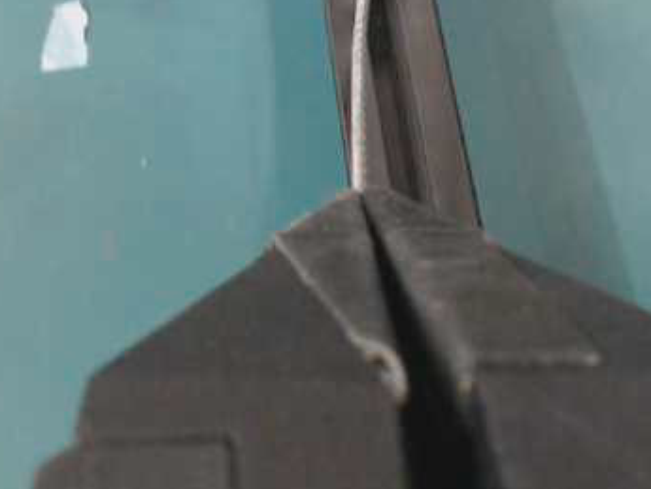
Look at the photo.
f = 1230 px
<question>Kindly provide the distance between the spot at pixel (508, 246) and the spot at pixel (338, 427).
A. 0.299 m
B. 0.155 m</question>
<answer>B</answer>
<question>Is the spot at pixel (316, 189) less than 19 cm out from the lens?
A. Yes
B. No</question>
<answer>B</answer>
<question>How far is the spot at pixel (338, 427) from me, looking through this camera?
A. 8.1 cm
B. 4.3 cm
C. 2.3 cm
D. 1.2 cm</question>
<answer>A</answer>
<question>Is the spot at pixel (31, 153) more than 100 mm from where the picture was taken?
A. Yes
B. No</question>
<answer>A</answer>
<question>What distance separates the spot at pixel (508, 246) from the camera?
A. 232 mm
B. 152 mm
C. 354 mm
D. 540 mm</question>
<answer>A</answer>
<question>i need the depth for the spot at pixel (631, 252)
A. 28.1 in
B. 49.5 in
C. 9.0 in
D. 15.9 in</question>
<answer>C</answer>
